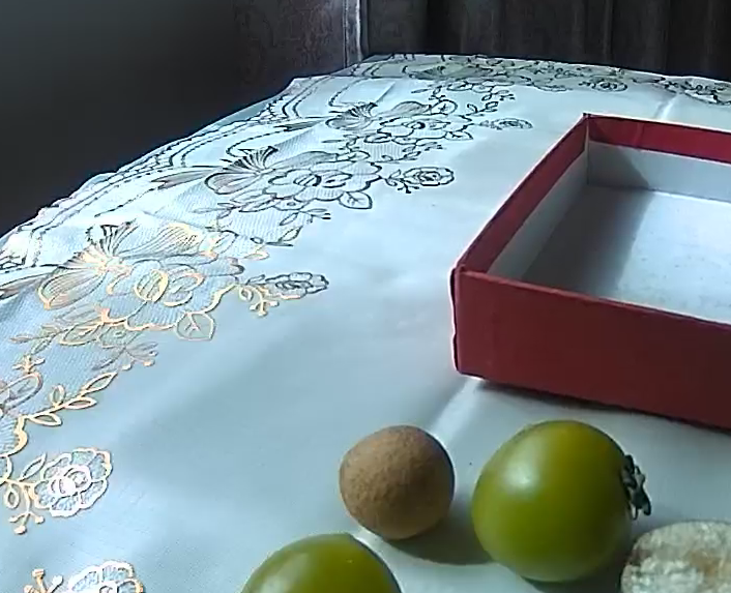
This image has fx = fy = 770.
Report the depth value at the spot at (669, 161).

33.6 cm

Estimate the true distance between the spot at (344, 45) and the tablecloth at pixel (16, 415).

57.2 cm

Which has the lower depth value, the spot at (582, 331) or the tablecloth at pixel (16, 415)?

the spot at (582, 331)

The spot at (702, 134) farther than the spot at (414, 512) by?

16.6 cm

Depth to the spot at (386, 95), please.

53.9 cm

what is distance of the spot at (676, 572) to the camera

11.6 cm

How far from the camera would you say the spot at (344, 45) is?

72.1 cm

